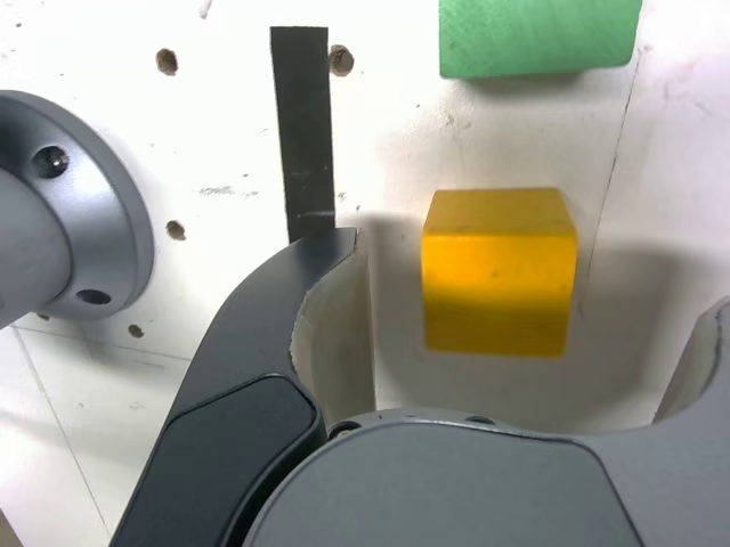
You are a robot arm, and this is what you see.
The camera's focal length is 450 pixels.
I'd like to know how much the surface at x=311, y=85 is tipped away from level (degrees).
0

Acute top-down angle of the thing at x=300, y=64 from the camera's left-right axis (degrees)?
89

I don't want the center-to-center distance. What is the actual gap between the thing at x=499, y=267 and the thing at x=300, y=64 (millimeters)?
38

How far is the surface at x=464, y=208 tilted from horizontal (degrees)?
89

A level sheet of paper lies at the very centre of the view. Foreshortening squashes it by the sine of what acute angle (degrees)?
59

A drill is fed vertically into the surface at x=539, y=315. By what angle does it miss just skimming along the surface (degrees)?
89

